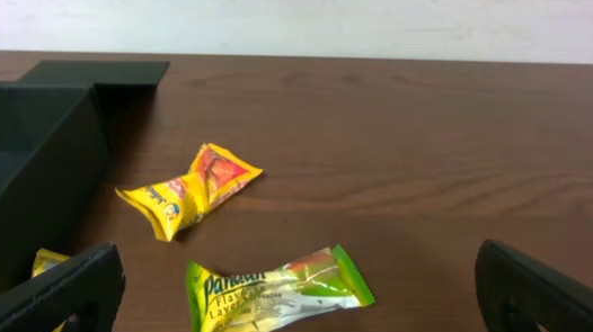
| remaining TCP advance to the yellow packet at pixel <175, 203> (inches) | 6.6 |
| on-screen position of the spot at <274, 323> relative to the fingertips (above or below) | below |
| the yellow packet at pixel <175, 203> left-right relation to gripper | left |
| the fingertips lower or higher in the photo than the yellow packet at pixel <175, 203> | lower |
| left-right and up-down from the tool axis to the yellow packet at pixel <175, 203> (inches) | left 3.7, down 3.8 |
